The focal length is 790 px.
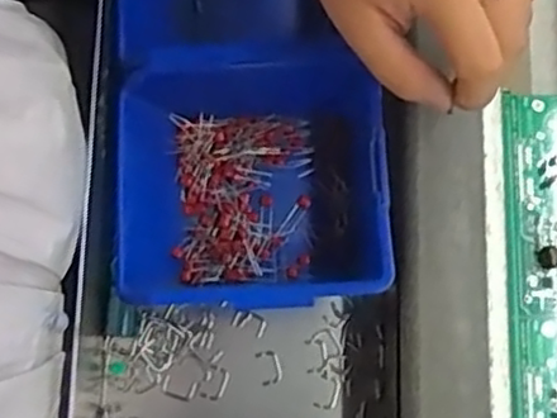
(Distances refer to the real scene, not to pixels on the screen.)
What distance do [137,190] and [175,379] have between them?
0.101 m

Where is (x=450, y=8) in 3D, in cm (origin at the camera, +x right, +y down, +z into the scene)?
(6.4, -7.5, 29.2)

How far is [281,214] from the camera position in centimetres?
42.6

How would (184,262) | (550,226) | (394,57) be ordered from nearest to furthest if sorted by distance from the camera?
(394,57) < (550,226) < (184,262)

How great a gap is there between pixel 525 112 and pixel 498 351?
0.389 feet

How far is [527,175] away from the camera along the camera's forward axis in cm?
38.3

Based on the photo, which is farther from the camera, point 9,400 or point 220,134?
point 220,134

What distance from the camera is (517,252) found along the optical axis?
1.224 feet

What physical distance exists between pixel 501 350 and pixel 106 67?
242 millimetres

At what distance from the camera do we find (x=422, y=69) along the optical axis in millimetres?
319

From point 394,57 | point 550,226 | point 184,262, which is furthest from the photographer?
point 184,262

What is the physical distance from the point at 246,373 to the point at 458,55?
20.6 cm

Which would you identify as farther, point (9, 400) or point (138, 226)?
point (138, 226)

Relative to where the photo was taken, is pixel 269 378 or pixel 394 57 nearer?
pixel 394 57

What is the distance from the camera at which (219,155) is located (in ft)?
1.403

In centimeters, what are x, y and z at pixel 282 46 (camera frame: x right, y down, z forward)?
(0.2, -7.9, 38.6)

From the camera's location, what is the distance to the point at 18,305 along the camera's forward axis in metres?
0.333

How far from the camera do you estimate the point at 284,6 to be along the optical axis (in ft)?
1.508

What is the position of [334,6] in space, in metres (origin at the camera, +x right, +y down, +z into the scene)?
(0.024, -0.084, 0.330)

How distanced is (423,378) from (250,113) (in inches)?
6.67

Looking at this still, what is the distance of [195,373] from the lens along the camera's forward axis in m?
0.418

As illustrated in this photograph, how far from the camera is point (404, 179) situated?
374mm

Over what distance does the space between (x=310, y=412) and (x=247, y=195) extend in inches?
4.67
